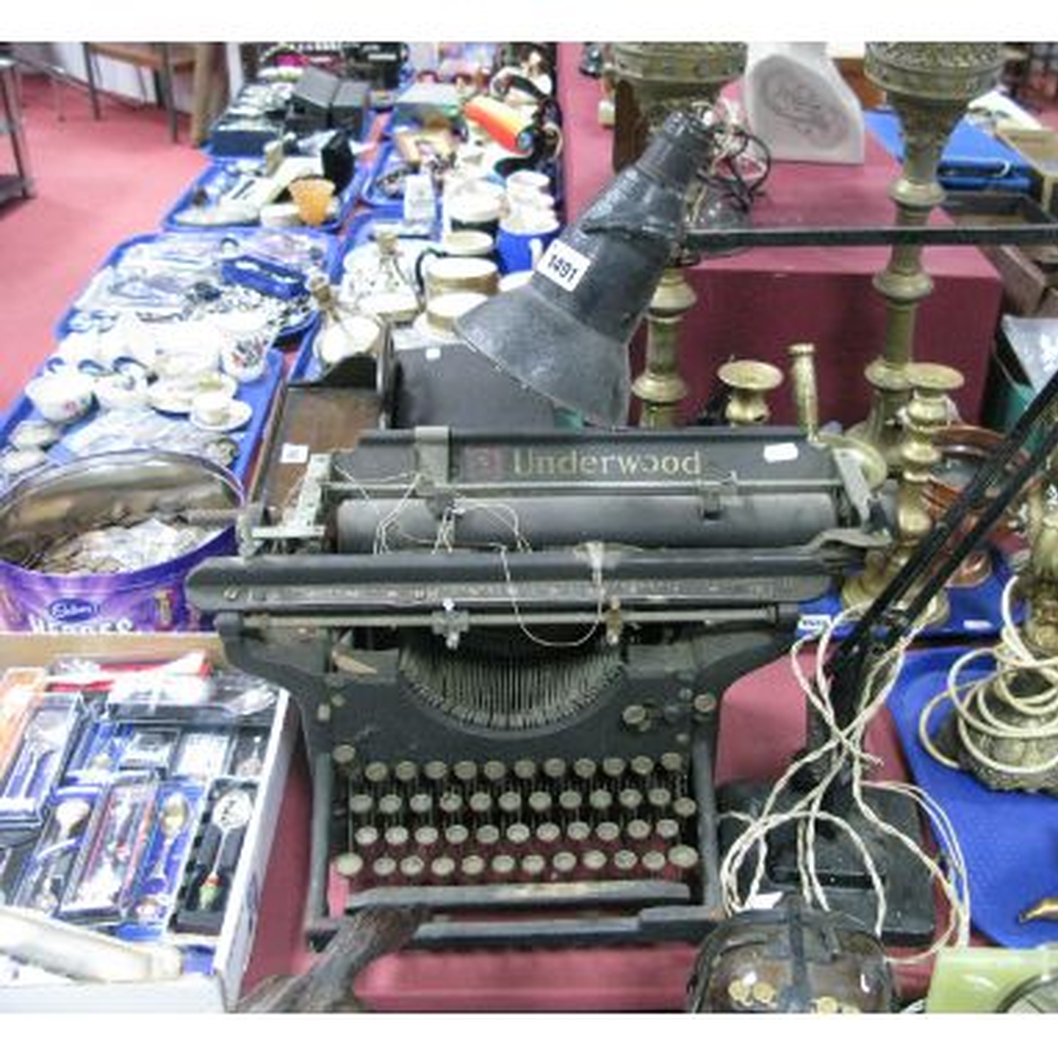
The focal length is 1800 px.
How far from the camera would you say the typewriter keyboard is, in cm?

133 centimeters

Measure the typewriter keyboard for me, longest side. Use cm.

26 centimeters

